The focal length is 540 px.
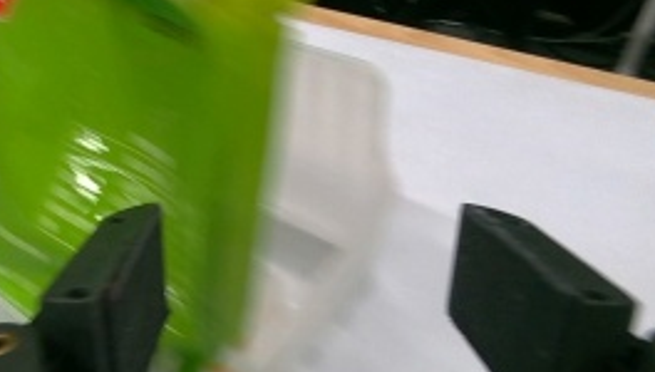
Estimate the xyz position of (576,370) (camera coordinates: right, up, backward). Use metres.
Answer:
(0.033, -0.025, -0.074)

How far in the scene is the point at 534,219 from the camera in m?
0.28

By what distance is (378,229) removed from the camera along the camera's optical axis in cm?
22.4

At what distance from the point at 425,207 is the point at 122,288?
0.23 metres

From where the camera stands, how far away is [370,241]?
0.22 metres

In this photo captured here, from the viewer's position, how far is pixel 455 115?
1.158 ft

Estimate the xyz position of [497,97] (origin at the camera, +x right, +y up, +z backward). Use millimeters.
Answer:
(108, 56, -368)

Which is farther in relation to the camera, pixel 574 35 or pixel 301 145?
pixel 574 35

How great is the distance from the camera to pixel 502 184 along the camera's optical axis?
0.990 ft

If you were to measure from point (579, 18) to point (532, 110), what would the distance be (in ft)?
5.42

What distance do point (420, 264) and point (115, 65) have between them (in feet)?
0.56

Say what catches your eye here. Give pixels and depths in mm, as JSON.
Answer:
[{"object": "pouch", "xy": [122, 112], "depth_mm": 139}]

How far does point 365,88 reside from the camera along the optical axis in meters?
0.21

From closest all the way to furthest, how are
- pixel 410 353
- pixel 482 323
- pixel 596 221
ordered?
pixel 482 323, pixel 410 353, pixel 596 221

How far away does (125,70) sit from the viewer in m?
0.14

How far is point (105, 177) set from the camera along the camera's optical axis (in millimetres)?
140

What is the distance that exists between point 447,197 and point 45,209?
0.20 metres

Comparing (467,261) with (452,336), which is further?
(452,336)
